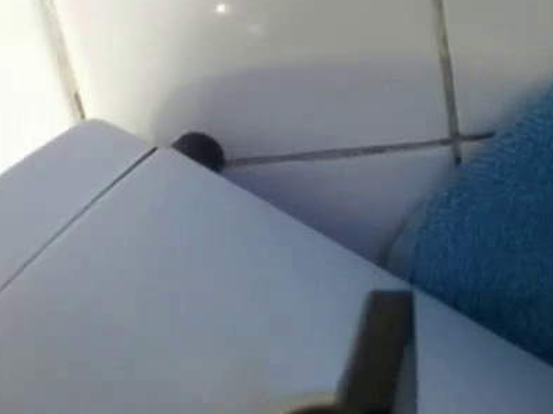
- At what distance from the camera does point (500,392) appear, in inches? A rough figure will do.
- roughly 11 inches
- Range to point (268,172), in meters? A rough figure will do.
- roughly 0.33 meters
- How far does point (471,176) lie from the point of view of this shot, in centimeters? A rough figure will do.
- roughly 30 centimeters
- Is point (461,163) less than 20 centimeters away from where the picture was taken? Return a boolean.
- false
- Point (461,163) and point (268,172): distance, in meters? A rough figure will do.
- roughly 0.06 meters
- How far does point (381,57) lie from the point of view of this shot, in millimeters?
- roughly 303 millimeters
